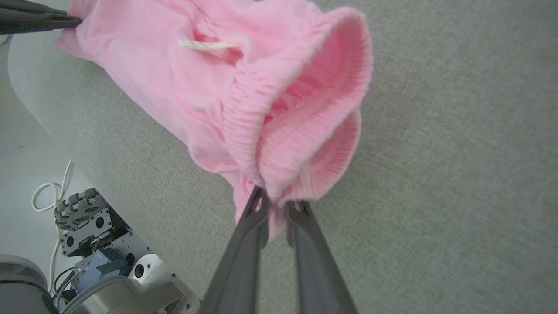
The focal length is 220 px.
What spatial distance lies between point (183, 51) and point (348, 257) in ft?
0.57

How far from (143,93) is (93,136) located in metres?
0.13

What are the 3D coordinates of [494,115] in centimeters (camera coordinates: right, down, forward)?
(13.0, -2.4, 12.3)

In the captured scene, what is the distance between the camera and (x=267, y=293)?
155 millimetres

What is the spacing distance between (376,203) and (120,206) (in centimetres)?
24.2

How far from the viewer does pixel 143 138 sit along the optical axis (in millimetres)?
200

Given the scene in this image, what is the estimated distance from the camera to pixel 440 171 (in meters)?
0.13

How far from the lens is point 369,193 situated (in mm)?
137

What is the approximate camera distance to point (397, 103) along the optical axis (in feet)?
0.45

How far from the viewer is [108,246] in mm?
475

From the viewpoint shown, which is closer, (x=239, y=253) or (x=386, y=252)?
(x=239, y=253)

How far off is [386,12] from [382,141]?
9.4 cm

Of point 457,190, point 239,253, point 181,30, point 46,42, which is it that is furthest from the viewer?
point 46,42

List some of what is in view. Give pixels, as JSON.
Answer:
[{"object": "white cable", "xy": [48, 196]}, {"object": "ribbed waistband", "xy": [301, 131]}]

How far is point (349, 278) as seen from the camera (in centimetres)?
13.7

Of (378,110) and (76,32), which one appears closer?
(378,110)

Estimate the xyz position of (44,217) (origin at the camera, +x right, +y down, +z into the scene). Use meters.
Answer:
(-0.834, 0.219, 0.720)

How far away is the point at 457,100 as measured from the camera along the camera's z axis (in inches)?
5.08
